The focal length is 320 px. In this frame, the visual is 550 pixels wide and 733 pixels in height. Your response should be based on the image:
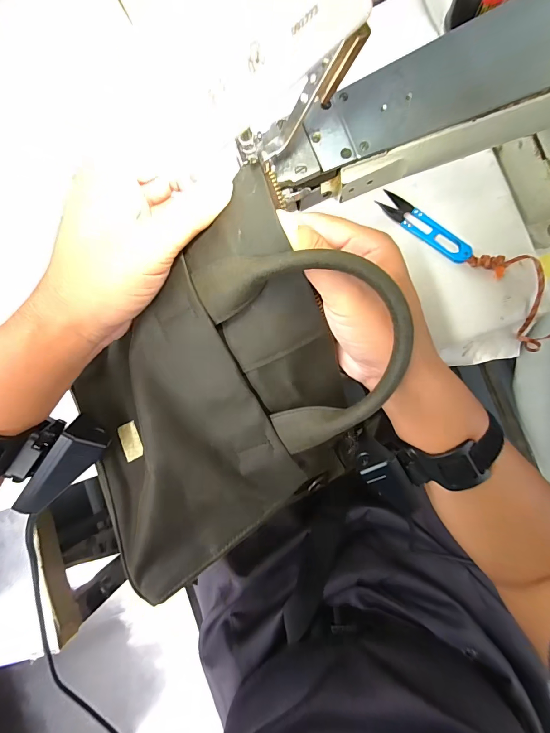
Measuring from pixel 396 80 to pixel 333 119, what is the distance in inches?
1.61

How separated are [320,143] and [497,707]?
54.2 centimetres

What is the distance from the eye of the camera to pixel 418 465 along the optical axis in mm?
253

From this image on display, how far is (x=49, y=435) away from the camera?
211 millimetres

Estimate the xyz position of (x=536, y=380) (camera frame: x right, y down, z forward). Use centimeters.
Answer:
(51.5, 2.7, 63.7)

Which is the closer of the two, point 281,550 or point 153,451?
point 153,451

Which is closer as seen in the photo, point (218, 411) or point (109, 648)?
point (218, 411)

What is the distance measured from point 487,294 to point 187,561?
1.121 feet

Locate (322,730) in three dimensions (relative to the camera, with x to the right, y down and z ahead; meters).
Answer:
(0.038, 0.289, 0.257)

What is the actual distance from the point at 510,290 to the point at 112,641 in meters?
0.937

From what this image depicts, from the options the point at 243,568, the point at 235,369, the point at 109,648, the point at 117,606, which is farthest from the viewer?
the point at 117,606

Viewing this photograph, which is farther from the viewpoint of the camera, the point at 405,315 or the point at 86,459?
the point at 86,459

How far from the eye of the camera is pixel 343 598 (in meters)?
0.366

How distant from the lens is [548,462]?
2.324 feet

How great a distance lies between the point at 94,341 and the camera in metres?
0.197

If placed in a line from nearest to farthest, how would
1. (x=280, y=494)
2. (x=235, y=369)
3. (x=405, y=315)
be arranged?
(x=405, y=315)
(x=235, y=369)
(x=280, y=494)

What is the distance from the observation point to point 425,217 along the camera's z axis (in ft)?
1.025

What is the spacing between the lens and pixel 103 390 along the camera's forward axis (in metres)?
0.251

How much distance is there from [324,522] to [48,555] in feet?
1.060

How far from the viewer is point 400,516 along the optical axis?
16.37 inches

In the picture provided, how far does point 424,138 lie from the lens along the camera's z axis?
0.625 ft

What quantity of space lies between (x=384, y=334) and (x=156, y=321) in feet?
0.482

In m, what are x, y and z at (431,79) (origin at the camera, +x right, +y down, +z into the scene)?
(0.091, -0.168, 0.189)
